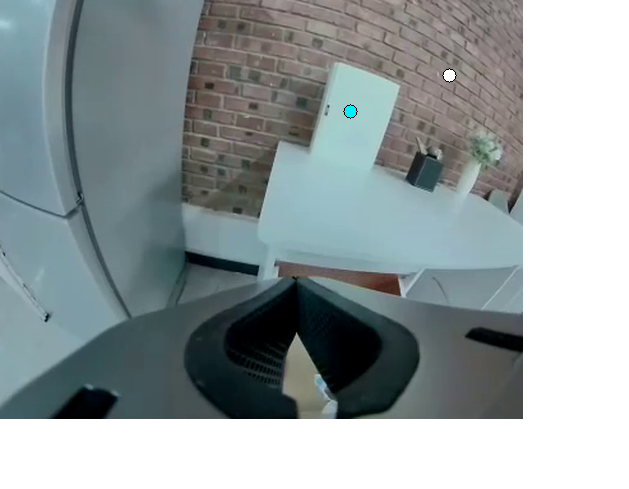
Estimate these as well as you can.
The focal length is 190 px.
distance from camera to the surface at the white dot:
47.8 cm
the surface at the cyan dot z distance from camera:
53.7 cm
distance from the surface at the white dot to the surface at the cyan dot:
58.7 cm
